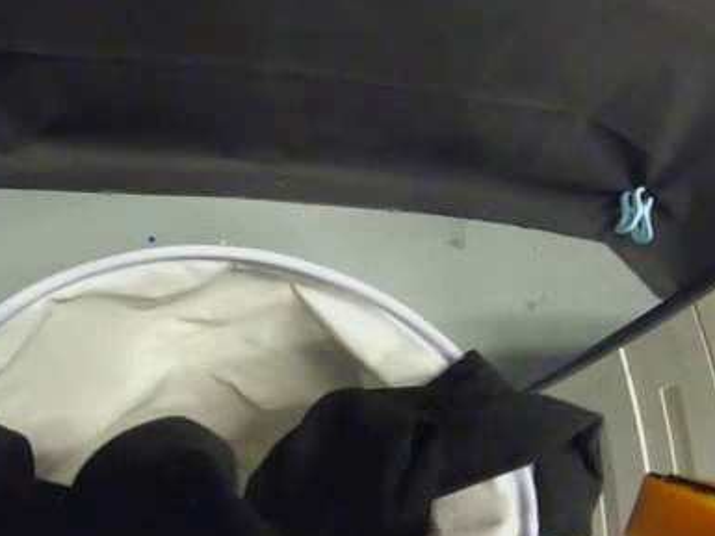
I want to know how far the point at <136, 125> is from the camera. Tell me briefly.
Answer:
The point at <136, 125> appears at a camera distance of 30.6 in.
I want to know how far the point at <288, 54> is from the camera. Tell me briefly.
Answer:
The point at <288, 54> appears at a camera distance of 28.9 in.
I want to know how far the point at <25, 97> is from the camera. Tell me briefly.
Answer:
The point at <25, 97> appears at a camera distance of 26.3 in.
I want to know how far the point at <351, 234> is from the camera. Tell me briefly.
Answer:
The point at <351, 234> appears at a camera distance of 42.0 in.
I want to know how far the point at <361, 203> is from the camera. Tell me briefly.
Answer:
The point at <361, 203> appears at a camera distance of 41.6 in.
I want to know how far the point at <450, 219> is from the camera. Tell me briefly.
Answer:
The point at <450, 219> appears at a camera distance of 48.0 in.
